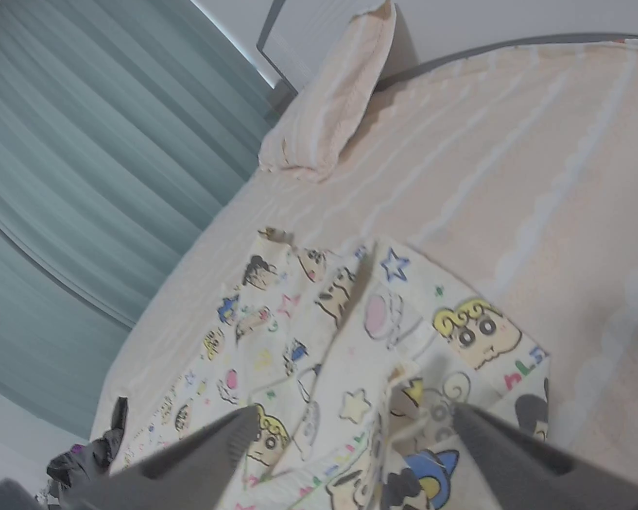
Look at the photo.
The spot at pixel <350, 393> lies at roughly 6 inches from the camera.
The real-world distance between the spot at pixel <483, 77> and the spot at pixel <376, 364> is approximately 18 inches.
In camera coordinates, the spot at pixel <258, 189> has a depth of 31 inches.
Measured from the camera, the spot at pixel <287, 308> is 10 inches away.
